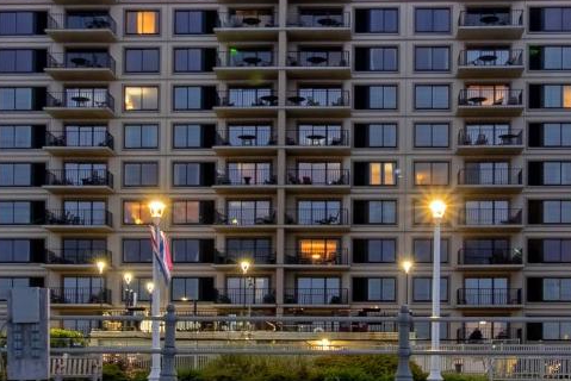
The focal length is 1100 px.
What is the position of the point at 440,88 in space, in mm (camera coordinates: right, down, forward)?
(10039, -6610, 71493)

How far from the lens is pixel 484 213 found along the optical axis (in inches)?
2781

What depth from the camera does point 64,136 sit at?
71641 millimetres

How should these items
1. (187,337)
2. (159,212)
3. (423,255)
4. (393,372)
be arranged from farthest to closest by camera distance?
(423,255) → (187,337) → (159,212) → (393,372)

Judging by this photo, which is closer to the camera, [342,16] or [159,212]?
[159,212]

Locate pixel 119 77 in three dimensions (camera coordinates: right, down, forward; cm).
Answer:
(-1086, -739, 7208)

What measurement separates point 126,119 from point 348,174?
15.0 meters

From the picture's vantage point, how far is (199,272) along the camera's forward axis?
70.5 meters

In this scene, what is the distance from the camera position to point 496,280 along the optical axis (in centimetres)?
7000

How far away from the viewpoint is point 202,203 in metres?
71.5

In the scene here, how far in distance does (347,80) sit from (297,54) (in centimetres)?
366

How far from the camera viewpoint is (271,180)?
231 feet

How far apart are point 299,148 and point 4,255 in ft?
67.0

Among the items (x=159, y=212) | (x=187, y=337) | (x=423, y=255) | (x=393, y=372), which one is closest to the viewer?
(x=393, y=372)

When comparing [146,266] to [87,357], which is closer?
[87,357]

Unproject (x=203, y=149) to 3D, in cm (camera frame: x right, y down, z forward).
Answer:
(-535, -268, 7155)

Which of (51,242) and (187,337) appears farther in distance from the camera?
(51,242)

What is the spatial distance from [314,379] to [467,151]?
55659 mm

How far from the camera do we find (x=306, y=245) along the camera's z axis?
2780 inches

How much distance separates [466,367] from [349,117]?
1719 inches

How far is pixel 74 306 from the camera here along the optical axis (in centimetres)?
6119

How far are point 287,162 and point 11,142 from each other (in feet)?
59.8

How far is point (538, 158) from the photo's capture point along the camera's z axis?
7091 cm
